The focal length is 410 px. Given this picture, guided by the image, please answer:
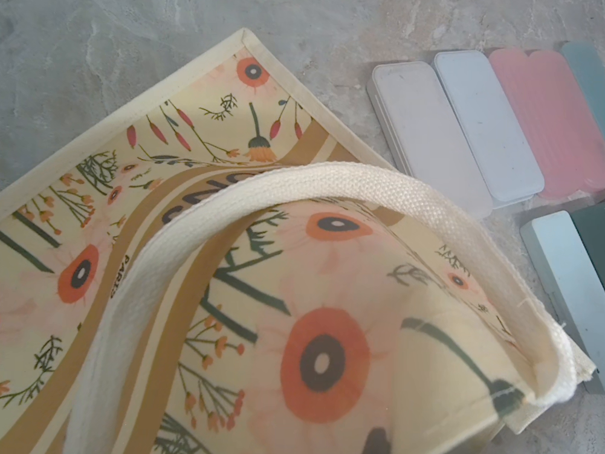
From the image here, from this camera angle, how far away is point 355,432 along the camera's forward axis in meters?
0.115

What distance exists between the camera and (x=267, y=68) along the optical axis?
16.10 inches

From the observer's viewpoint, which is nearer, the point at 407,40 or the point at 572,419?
the point at 572,419

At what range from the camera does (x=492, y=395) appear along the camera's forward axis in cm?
9.1

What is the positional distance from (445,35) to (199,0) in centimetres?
31.6

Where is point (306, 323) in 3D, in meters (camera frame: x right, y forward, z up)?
(0.003, 0.141, -0.030)

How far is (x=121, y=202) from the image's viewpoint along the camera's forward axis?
350 millimetres

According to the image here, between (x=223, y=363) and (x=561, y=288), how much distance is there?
0.415 meters

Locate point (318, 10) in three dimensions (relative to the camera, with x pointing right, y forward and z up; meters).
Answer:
(0.023, 0.509, 0.255)

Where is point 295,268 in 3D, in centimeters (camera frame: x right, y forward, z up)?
(-0.1, 15.4, -1.4)

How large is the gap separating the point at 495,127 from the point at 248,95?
0.296 m

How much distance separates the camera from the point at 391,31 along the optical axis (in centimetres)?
52.0

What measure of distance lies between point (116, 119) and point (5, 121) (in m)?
0.099

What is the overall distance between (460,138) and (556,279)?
7.54 inches

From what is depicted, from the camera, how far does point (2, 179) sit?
15.63 inches

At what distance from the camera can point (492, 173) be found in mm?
442

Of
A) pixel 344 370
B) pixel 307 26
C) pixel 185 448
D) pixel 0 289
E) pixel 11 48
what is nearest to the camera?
pixel 344 370

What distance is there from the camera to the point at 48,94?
42.8cm

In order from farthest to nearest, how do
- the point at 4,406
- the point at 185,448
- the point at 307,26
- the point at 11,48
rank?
the point at 307,26 > the point at 11,48 > the point at 4,406 > the point at 185,448

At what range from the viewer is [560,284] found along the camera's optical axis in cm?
41.6

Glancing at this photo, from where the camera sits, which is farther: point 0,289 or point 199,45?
point 199,45

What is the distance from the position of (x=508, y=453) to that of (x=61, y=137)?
1.638 ft

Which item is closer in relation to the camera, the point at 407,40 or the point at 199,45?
the point at 199,45
